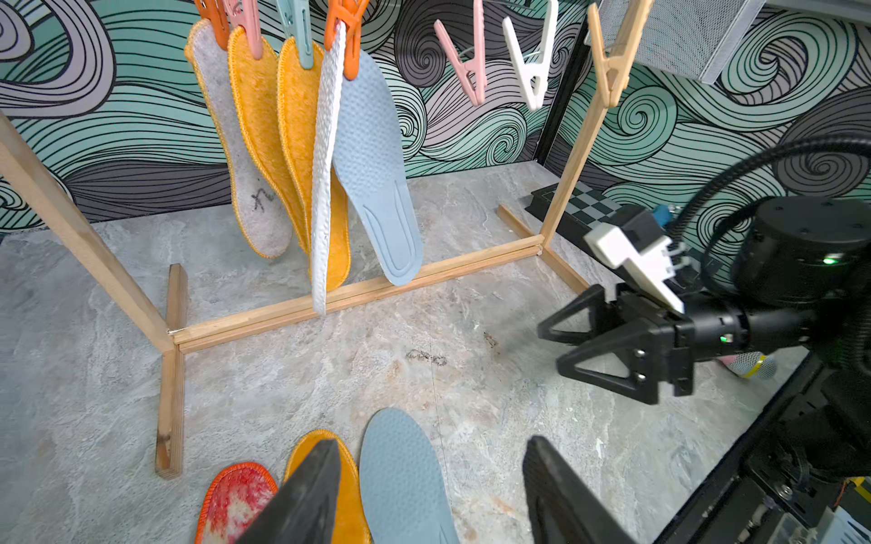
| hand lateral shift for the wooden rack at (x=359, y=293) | left 104 millimetres |
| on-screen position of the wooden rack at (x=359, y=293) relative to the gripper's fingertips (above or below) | above |
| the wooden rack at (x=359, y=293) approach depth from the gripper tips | 324 millimetres |
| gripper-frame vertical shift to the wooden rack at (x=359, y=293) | down 133 millimetres |
